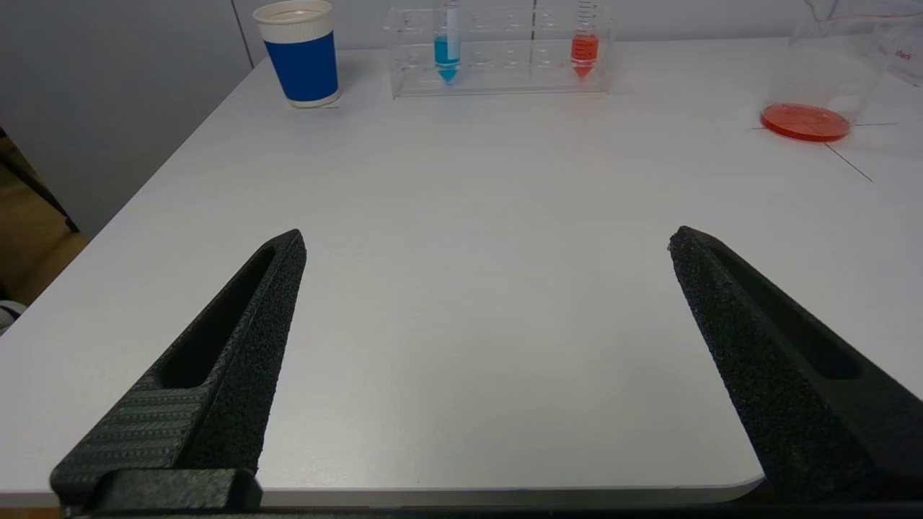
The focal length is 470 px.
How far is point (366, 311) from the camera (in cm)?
28.3
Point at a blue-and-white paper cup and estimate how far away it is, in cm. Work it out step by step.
Location: (303, 80)
Opposite edges: (269, 56), (335, 50)
Size in pixels = sqrt((335 - 269)**2 + (56 - 50)**2) = 66 px
Physical size ~ 6.5 cm
Distance from the camera = focal length * physical size / size in pixels = 470 * 6.5 / 66 = 46.3 cm
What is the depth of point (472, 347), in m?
0.260
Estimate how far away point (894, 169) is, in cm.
38.0
